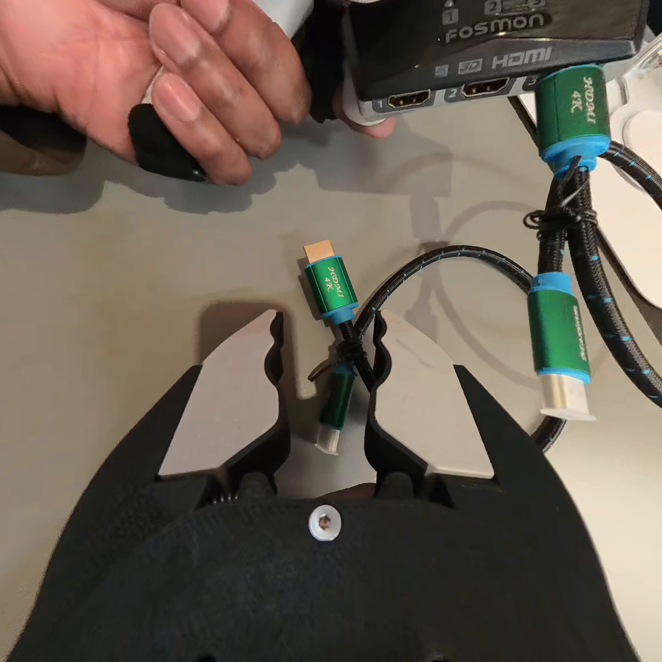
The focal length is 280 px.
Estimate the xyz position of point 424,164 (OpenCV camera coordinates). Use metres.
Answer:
(0.063, -0.113, 0.189)

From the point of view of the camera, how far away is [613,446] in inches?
6.40

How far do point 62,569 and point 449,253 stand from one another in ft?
0.625

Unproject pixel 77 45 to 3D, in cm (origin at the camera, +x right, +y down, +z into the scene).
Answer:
(-8.4, -9.5, 9.2)

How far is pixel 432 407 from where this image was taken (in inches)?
3.04

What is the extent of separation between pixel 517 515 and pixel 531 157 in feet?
0.813

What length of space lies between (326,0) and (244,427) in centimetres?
17.3

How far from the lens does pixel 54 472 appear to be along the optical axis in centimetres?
12.3

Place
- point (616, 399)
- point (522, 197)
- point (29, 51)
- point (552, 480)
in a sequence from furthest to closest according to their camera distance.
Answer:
point (522, 197)
point (616, 399)
point (29, 51)
point (552, 480)

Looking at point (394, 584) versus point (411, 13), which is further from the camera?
point (411, 13)

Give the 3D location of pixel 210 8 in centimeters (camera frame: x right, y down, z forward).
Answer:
(-4.0, -10.7, 9.3)

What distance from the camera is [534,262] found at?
0.184 metres

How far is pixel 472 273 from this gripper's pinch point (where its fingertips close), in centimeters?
10.0

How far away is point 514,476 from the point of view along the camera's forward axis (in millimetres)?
61

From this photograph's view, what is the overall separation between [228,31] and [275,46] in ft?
0.053

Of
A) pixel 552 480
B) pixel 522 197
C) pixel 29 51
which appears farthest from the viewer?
pixel 522 197

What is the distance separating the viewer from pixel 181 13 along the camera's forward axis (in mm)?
92

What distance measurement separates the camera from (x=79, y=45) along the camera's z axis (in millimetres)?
93

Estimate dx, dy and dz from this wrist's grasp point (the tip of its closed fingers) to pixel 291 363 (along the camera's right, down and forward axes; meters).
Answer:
(-0.020, 0.026, 0.003)

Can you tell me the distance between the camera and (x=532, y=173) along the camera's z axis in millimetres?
200

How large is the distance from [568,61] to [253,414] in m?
0.149

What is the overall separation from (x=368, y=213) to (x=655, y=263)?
0.205m

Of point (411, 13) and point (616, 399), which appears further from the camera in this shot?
point (616, 399)

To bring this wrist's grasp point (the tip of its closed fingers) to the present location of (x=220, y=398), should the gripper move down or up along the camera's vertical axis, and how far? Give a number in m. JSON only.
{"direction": "down", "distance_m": 0.028}

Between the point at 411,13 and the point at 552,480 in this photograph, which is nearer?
the point at 552,480

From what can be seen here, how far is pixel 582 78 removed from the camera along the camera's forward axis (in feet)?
0.291

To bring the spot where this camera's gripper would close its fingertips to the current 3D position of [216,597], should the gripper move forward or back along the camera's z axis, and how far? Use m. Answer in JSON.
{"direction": "back", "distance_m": 0.103}
